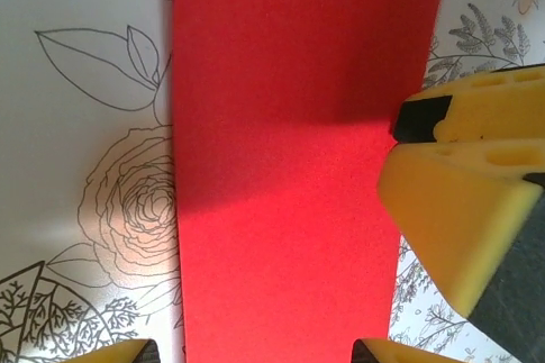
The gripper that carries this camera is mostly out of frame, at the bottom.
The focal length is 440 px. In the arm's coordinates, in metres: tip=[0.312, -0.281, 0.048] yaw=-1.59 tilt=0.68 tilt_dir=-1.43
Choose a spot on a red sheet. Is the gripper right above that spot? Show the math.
Red sheet: at (278, 209)
Spot straight below the gripper: (180, 295)
Gap right in the picture ≈ 0.034 m
Gap up in the picture ≈ 0.016 m
Picture right, in the arm's axes = (cos(yaw), sin(yaw)) = (cos(-1.59), sin(-1.59)) = (-0.019, -1.000)
Picture up, in the arm's axes = (-sin(yaw), cos(yaw)) = (1.000, -0.019)
Move = gap right × picture right + gap up × picture up = 0.034 × (-0.019, -1.000) + 0.016 × (1.000, -0.019) = (0.015, -0.034) m
Target = tip + move = (0.312, -0.281) + (0.015, -0.034) = (0.327, -0.315) m
Length of the move = √(0.015² + (-0.034)²) = 0.037 m
Lined up (within 0.02 m)? 0.037 ≥ 0.02, so no
